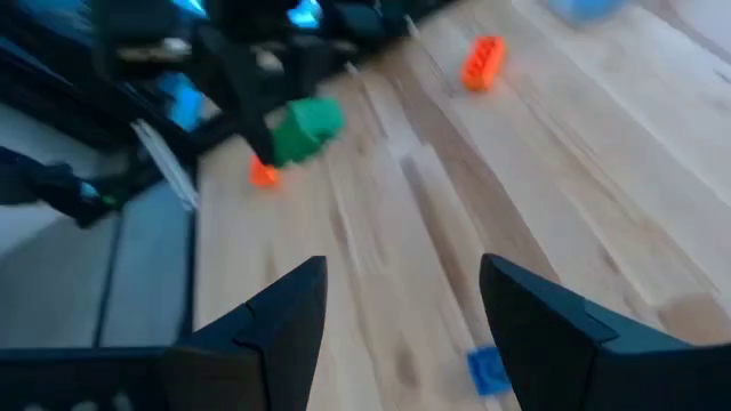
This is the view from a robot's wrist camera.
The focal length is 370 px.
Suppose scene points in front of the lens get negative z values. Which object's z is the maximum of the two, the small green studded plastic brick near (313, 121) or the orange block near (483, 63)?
The small green studded plastic brick.
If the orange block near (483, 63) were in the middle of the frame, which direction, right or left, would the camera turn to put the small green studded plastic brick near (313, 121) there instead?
Left.
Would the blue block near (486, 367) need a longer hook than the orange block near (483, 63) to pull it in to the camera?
No.
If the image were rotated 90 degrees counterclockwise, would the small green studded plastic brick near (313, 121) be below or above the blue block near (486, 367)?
Below.
